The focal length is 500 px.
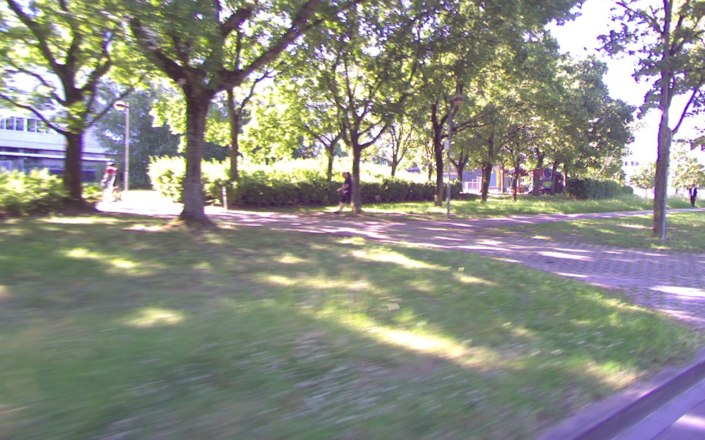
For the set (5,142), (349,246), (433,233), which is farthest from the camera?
(5,142)

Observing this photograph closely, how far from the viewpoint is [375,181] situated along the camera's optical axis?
30824mm

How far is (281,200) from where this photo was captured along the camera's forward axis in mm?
24070

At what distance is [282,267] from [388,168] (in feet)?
96.8

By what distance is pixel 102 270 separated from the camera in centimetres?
700

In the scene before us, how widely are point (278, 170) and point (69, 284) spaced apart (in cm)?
2231

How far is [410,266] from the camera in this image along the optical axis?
7.62 m

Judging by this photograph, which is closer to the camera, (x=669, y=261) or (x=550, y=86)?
(x=669, y=261)

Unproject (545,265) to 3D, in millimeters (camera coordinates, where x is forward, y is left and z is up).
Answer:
(9335, -3678, -827)

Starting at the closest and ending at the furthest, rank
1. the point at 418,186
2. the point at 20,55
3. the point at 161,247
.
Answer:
the point at 161,247 → the point at 20,55 → the point at 418,186

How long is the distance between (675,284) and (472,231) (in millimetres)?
6552

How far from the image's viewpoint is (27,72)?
18.4m

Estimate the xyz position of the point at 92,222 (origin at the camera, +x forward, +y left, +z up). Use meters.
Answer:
(13.38, 6.58, -0.05)

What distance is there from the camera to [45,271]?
672 cm

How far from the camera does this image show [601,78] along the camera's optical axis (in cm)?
3685

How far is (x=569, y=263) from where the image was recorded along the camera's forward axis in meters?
9.41

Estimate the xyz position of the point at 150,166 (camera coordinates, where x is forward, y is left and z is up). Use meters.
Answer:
(24.05, 9.33, 2.42)

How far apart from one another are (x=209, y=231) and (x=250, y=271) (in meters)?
4.54

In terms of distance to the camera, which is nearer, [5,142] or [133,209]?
[133,209]

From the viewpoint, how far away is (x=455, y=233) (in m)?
13.5

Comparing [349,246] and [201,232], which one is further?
[201,232]

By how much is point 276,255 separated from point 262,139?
2014cm

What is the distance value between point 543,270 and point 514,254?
7.66 ft
